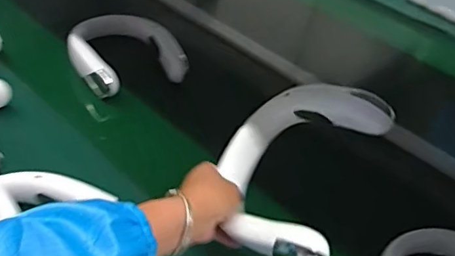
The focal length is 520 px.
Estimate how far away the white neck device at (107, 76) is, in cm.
97.6
